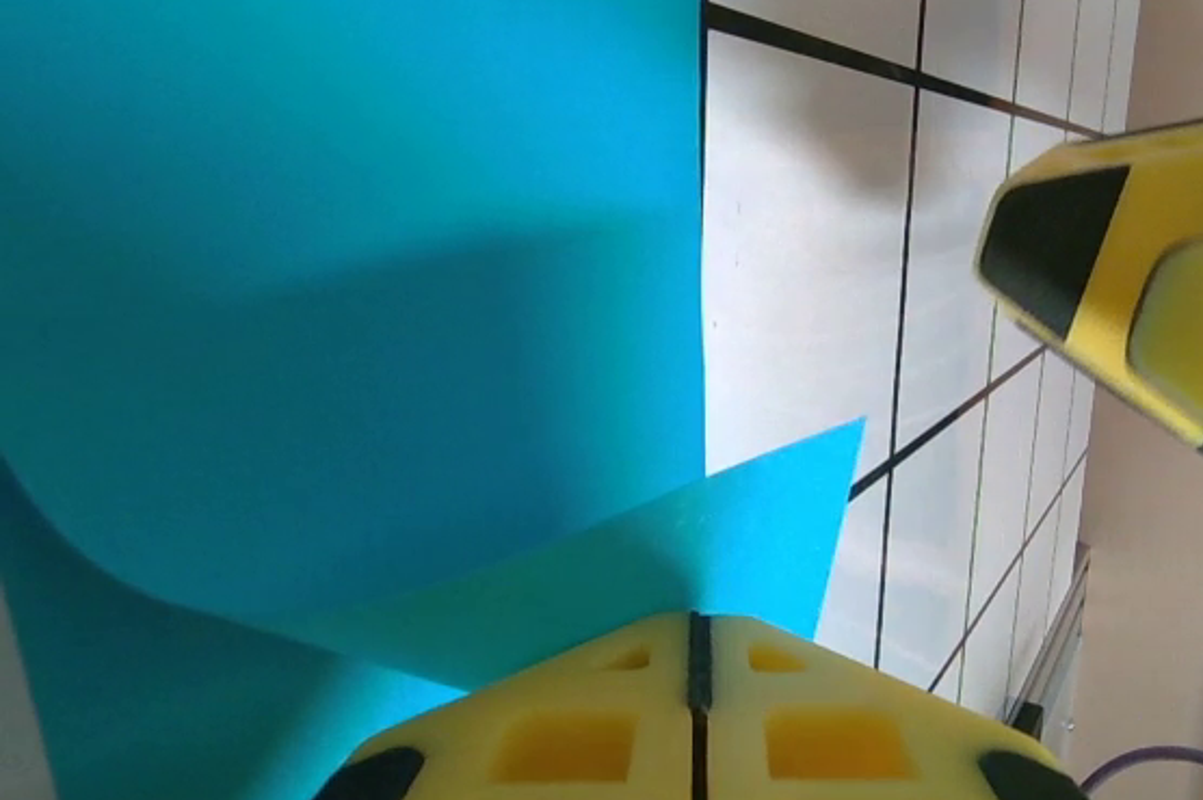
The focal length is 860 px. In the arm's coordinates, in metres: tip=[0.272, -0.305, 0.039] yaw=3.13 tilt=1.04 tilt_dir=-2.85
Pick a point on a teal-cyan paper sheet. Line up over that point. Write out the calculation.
Teal-cyan paper sheet: at (353, 424)
Where the gripper would land: (503, 588)
Error right in the picture ≈ -0.020 m
Error up in the picture ≈ 0.027 m
Picture right, in the arm's axes = (cos(yaw), sin(yaw)) = (cos(3.13), sin(3.13)) = (-1.000, 0.012)
Picture up, in the arm's axes = (-sin(yaw), cos(yaw)) = (-0.012, -1.000)
Move = error right · picture right + error up · picture up = -0.020 · (-1.000, 0.012) + 0.027 · (-0.012, -1.000) = (0.020, -0.027) m
Goal = tip + move = (0.272, -0.305) + (0.020, -0.027) = (0.292, -0.332) m
Distance to move = √(0.020² + (-0.027)²) = 0.034 m
Lined up to begin with (within 0.02 m)? 0.034 ≥ 0.02, so no
